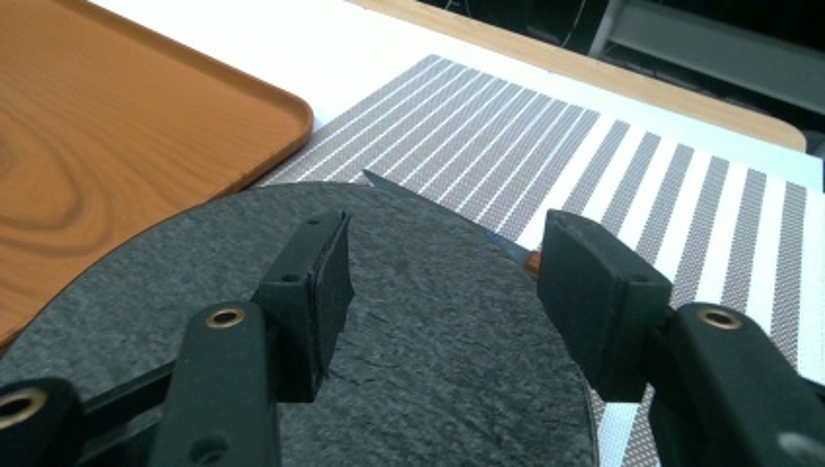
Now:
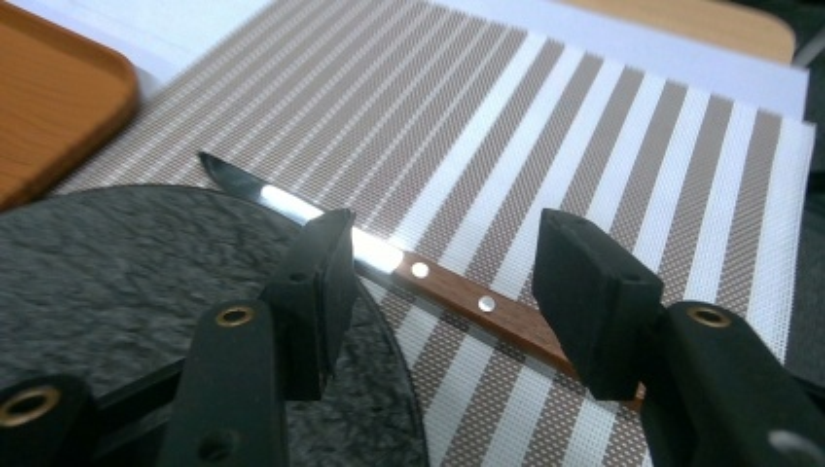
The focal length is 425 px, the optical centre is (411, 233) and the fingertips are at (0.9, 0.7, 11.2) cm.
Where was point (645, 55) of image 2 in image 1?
[693, 137]
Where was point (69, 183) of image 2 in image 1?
[266, 180]
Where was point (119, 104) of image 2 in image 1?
[298, 132]
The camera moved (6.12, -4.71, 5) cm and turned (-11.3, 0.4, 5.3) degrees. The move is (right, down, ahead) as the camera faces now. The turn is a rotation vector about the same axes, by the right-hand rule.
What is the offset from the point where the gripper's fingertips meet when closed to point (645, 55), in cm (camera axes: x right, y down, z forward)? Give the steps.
Match in image 1: (693, 137)
Lens distortion: small
Corrected for the turn = (693, 137) rotated by (11.3, -0.4, -5.3) degrees = (695, 16)
Parallax in x = 695 - 645 = 50 px
Pixels from centre = 695 - 411 = 284 px
Depth = (focal length * move right - pixels from centre * move ahead) / parallax = (425 * 6.12 - 284 * 5) / 50 = (2601 - 1420) / 50 = 1181 / 50 = 23.6 cm
Right of the camera ≈ 13.1 cm
Down from the camera ≈ -10.0 cm
From the fingertips = (right, down, depth) - fingertips = (13.1, -10.0, 23.6) - (0.9, 0.7, 11.2) = (12.2, -10.7, 12.4) cm
Would closing now pinch that exact spot? no
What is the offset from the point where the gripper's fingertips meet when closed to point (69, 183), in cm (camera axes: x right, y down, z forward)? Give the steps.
Match in image 1: (266, 180)
Lens distortion: small
Corrected for the turn = (266, 180) rotated by (11.3, -0.4, -5.3) degrees = (248, 106)
Parallax in x = 248 - 69 = 179 px
Pixels from centre = 248 - 411 = -163 px
Depth = (focal length * move right - pixels from centre * move ahead) / parallax = (425 * 6.12 - (-163) * 5) / 179 = (2601 - (-815)) / 179 = 3416 / 179 = 19.1 cm
Right of the camera ≈ -15.6 cm
Down from the camera ≈ -2.3 cm
From the fingertips = (right, down, depth) - fingertips = (-15.6, -2.3, 19.1) - (0.9, 0.7, 11.2) = (-16.5, -3.0, 7.9) cm
Would closing now pinch that exact spot? no
